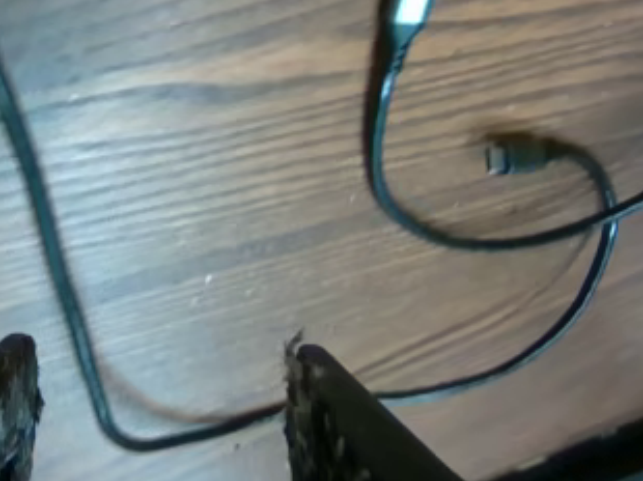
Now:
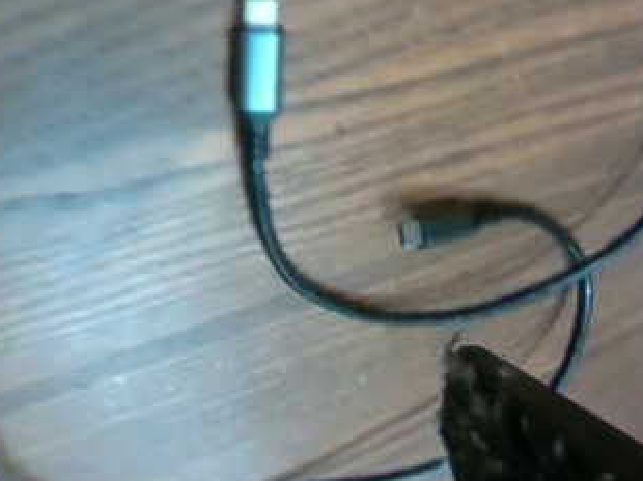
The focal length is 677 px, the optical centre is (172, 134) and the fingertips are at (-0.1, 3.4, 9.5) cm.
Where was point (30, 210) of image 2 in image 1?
[179, 98]
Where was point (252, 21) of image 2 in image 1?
out of view
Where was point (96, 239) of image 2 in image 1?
[226, 135]
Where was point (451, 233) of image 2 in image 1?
[528, 164]
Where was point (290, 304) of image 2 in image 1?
[370, 220]
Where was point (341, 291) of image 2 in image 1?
[414, 212]
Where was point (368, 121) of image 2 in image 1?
[480, 49]
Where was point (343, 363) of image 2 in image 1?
[397, 283]
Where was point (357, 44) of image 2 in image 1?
out of view
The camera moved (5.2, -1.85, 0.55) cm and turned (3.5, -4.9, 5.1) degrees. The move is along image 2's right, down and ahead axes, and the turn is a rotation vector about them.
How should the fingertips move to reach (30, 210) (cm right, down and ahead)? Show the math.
Same point in image 1: (179, 98)
Lens distortion: small
Without the rotation = (179, 98) rotated by (-3.5, 4.9, -5.1) degrees = (236, 136)
Disparity in x = 236 - 30 = 206 px
Pixels from centre = 236 - 172 = 64 px
Depth = (focal length × move right - pixels from centre × move ahead) / disparity = (677 × 5.2 - 64 × 0.55) / 206 = (3520.4 - 35.2) / 206 = 3485.2 / 206 = 16.9 cm
Right of the camera = (x - centre x) × depth / focal length = (30 - 172) × 16.9 / 677 = -3.5 cm
Down from the camera = (y - centre y) × depth / focal length = (210 - 134) × 16.9 / 677 = 1.9 cm
From the fingertips = (right, down, depth) - fingertips = (-3.5, 1.9, 16.9) - (-0.1, 3.4, 9.5) = (-3.4, -1.5, 7.4) cm
Between the fingers? no
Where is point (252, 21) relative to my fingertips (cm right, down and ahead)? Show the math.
Same point in image 1: out of view, so can't triangulate
Depth ≈ 15.7 cm
Right of the camera = (x - centre x) × depth / focal length = (252 - 172) × 15.7 / 677 = 1.9 cm
Down from the camera = (y - centre y) × depth / focal length = (21 - 134) × 15.7 / 677 = -2.6 cm
From the fingertips = (right, down, depth) - fingertips = (1.9, -2.6, 15.7) - (-0.1, 3.4, 9.5) = (2.0, -6.0, 6.2) cm
Between the fingers? no
